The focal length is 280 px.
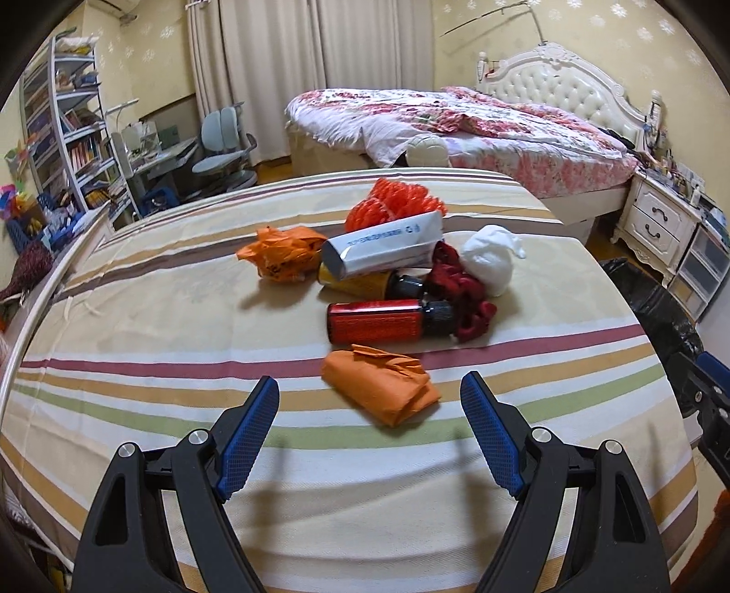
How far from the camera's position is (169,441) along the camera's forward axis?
0.386 ft

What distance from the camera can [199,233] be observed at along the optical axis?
28.8cm

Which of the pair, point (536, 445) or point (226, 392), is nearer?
point (536, 445)

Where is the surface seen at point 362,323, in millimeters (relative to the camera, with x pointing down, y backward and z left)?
(9, -148, 3)

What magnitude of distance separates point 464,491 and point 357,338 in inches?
3.76

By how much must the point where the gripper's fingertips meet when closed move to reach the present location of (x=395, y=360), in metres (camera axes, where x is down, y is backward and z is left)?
(-0.009, -0.002, -0.013)

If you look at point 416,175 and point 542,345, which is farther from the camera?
point 416,175

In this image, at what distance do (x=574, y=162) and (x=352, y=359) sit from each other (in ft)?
3.691

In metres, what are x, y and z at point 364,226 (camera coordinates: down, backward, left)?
(-0.056, -0.191, 0.003)

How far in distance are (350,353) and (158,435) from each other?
13.0 cm

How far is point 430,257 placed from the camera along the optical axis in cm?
18.4

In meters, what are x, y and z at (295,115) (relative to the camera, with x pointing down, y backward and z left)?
(-1.107, -1.309, 0.423)

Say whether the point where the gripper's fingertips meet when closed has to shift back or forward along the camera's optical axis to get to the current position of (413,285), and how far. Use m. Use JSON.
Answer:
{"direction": "forward", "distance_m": 0.036}

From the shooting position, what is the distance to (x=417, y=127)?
57.6cm

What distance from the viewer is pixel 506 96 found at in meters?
1.833

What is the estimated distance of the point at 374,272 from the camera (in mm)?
170

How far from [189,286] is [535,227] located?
346 mm

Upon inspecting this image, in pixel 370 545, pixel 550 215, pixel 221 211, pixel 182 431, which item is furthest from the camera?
pixel 221 211

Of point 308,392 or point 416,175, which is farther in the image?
point 416,175

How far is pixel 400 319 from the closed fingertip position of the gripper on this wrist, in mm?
37

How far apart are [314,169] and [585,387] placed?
1.739 m

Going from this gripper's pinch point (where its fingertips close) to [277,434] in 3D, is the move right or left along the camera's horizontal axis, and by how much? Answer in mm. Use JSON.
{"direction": "left", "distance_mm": 45}

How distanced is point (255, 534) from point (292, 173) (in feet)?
8.388

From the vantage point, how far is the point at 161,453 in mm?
64

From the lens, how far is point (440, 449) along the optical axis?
0.379 ft

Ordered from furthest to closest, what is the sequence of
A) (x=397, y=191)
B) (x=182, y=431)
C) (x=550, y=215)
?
(x=550, y=215) → (x=397, y=191) → (x=182, y=431)

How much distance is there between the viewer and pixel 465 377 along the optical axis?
0.362 ft
